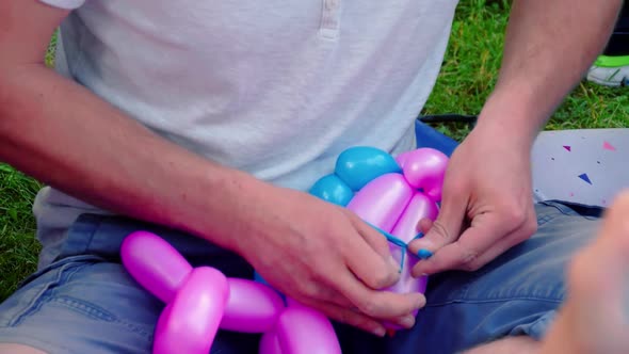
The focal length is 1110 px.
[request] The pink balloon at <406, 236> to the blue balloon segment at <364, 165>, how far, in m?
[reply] 0.082
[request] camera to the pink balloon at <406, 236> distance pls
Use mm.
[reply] 1040
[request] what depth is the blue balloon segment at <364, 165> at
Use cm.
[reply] 107.0
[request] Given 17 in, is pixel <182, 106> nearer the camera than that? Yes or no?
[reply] no
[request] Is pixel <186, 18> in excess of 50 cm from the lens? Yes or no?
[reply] yes
